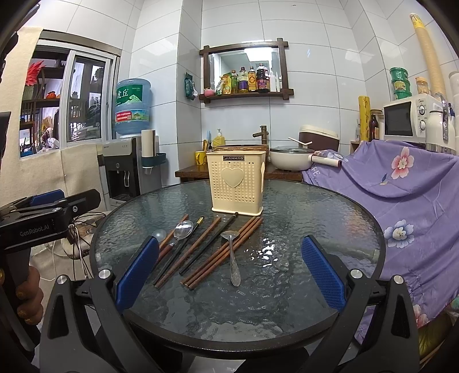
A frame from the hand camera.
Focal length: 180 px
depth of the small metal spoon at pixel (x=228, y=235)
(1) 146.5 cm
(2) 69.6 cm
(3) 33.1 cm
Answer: 3
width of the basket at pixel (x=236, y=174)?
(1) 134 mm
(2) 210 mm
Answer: 1
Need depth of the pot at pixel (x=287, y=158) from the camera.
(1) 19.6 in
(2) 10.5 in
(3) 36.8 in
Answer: 3
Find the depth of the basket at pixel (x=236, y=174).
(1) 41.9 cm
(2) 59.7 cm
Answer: 1
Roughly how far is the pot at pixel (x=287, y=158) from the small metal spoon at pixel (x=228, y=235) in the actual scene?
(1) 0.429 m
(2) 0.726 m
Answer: 2
